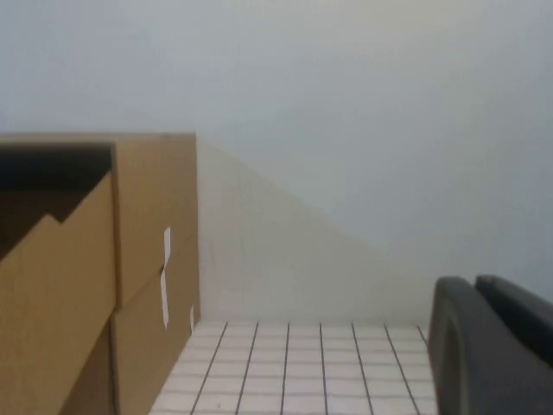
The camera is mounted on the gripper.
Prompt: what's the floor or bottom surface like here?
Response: White with a dark line grid

Prompt: does the camera sit more than 14 inches from the plain white back wall at <346, 104>
Yes or no?
Response: Yes.

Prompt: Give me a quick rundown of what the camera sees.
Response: Brown cardboard is stacked on the left, with an open flap hanging down at the front. The middle is mostly a bare, pale wall above a surface marked with a grid of dark lines. A blurry dark grey shape, probably part of the gripper, pokes in at the lower right.

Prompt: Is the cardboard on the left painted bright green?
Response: No, the cardboard on the left is plain brown.

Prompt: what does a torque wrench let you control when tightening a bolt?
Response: How much torque is applied

